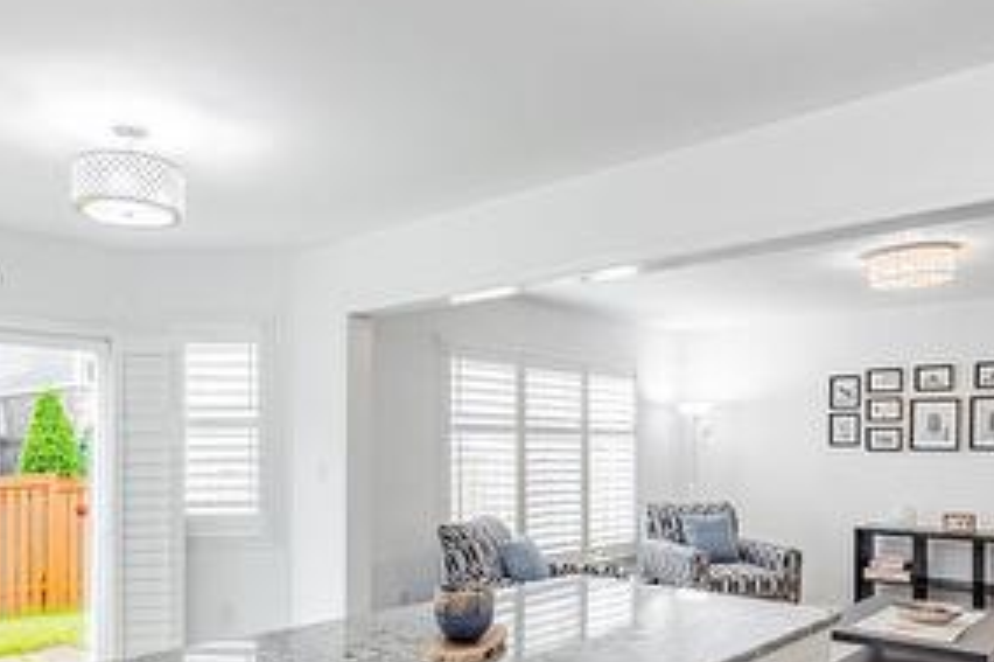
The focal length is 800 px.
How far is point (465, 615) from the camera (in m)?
2.018
